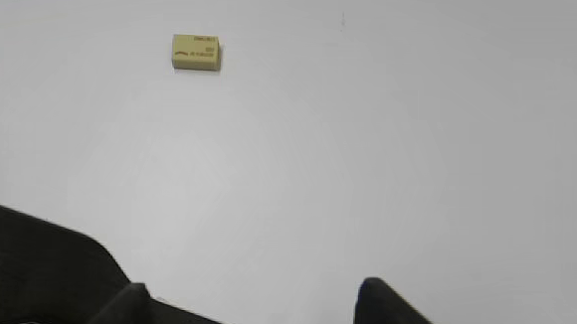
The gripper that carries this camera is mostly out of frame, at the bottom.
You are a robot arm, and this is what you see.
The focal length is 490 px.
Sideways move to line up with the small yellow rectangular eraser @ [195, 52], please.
left by 3.7 cm

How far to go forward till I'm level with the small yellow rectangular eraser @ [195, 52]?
25.7 cm

